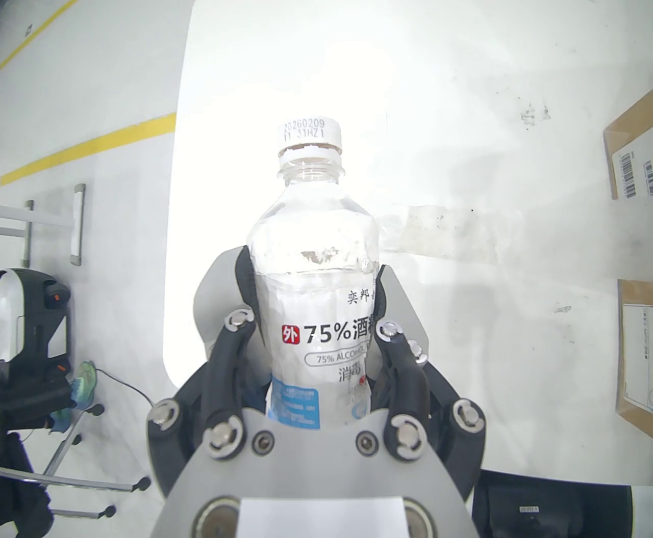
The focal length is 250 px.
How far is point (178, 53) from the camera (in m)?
1.119
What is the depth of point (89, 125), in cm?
132.9
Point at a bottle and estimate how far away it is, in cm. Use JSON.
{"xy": [314, 247], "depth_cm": 9.4}
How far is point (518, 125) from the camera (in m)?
0.198
